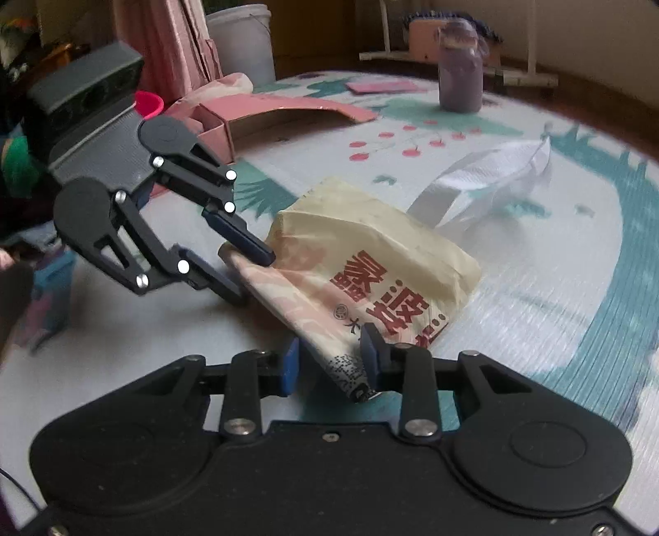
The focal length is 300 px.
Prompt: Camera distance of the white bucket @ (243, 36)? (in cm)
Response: 87.9 centimetres

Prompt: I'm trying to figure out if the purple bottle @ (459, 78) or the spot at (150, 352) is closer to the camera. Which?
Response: the spot at (150, 352)

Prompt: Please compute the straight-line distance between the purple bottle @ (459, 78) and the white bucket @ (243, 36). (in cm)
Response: 87.8 centimetres

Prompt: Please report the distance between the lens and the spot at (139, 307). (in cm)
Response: 21.5 centimetres

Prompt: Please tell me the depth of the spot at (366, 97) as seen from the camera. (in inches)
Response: 24.5 inches

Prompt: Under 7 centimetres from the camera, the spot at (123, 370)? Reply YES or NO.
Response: NO

